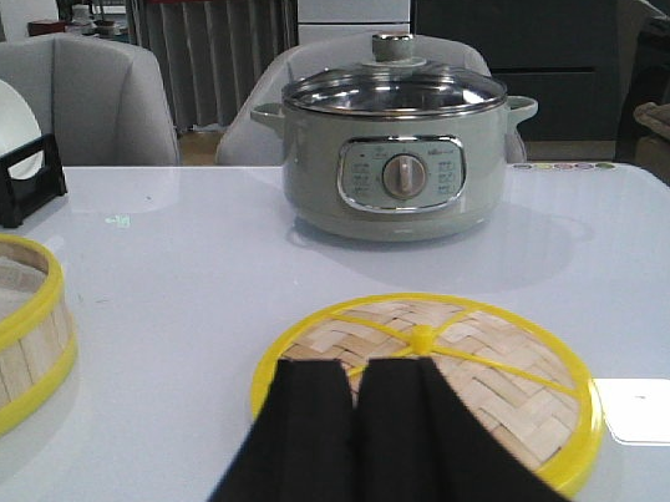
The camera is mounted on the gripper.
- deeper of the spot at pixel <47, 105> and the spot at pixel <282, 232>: spot at pixel <47, 105>
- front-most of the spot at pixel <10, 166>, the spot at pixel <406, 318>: spot at pixel <406, 318>
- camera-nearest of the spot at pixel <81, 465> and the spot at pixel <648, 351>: spot at pixel <81, 465>
